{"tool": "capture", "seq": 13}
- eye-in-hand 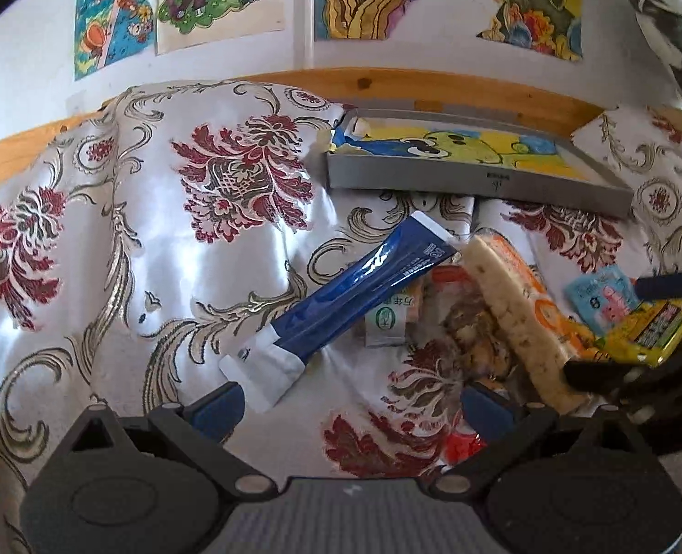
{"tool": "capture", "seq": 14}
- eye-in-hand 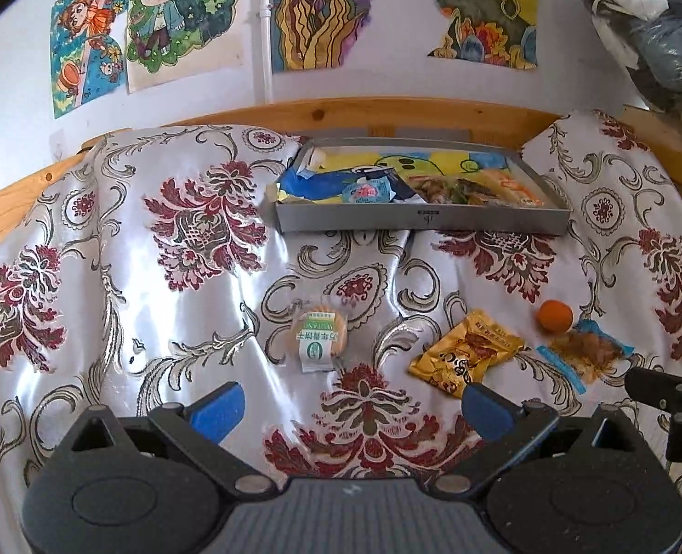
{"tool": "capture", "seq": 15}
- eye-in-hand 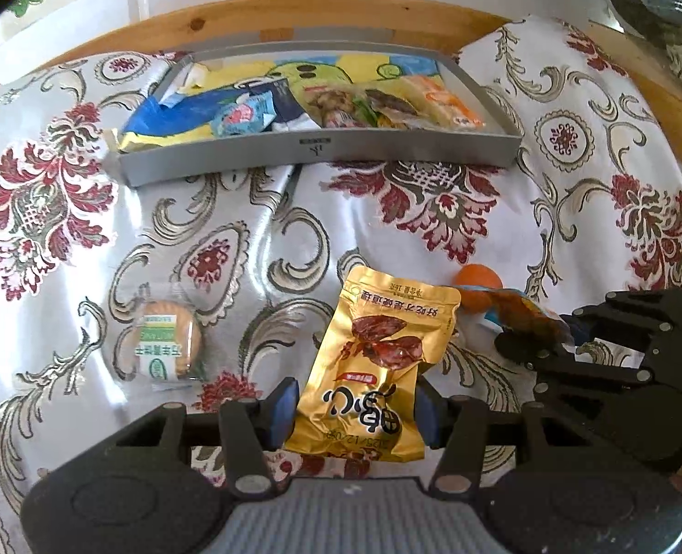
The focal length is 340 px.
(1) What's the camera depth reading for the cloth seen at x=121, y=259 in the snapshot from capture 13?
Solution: 0.181 metres.
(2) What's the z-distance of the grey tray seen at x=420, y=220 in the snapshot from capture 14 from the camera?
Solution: 0.366 metres.
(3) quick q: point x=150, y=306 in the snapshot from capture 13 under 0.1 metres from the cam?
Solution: No.
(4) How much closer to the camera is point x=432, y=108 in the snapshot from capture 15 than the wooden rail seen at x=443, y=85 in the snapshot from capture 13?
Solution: 0.191 metres.
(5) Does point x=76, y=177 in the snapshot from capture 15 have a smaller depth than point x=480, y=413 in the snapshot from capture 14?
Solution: No.
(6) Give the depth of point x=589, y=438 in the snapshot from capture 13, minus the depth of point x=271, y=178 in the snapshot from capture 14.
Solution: -0.365 metres.
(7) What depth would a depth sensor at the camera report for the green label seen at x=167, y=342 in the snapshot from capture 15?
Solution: 0.181 metres.
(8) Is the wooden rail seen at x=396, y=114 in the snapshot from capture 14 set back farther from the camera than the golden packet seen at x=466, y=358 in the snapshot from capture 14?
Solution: Yes.
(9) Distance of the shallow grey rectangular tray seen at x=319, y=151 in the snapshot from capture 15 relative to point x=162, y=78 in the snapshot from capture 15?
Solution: 0.241 metres.
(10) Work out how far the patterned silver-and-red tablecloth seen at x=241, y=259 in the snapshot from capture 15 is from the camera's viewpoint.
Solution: 0.213 metres.
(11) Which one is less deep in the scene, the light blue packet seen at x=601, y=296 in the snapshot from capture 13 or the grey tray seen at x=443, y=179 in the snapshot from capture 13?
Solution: The light blue packet.
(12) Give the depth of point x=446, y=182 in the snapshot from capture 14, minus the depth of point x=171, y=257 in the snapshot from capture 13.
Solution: 0.211 metres.
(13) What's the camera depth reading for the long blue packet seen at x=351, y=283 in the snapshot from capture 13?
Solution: 0.213 metres.
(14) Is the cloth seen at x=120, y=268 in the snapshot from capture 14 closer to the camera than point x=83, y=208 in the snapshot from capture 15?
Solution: No.
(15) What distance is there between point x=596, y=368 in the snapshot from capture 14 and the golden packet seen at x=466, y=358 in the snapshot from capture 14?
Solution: 0.126 metres.
